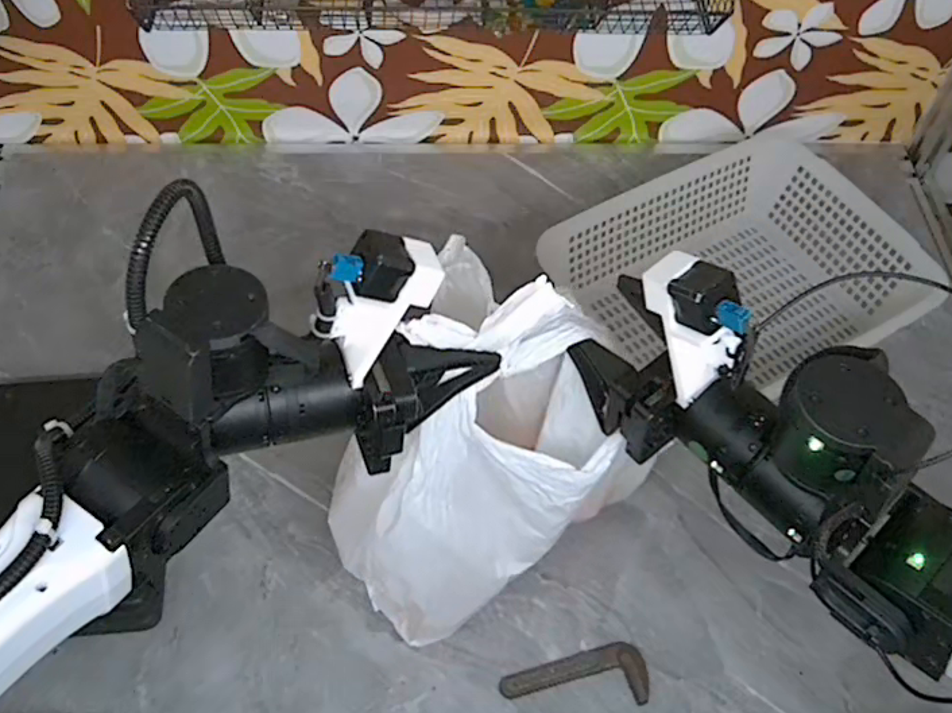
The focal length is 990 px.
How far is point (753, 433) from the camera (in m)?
0.591
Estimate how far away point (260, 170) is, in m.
1.215
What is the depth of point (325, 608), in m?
0.880
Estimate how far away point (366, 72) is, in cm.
118.2
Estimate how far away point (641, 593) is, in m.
0.886
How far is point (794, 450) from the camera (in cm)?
53.4
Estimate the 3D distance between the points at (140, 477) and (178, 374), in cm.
7.1
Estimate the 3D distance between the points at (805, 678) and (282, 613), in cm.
45.4
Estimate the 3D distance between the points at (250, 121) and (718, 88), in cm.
57.9
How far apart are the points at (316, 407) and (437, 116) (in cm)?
70.8
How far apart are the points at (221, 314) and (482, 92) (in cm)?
74.0
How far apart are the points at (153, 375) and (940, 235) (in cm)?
102.1
